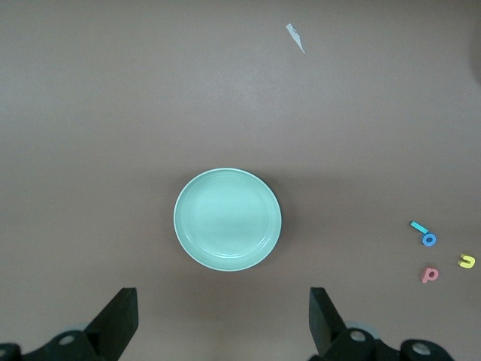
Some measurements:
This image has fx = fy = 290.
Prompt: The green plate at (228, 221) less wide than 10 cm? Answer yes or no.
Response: No

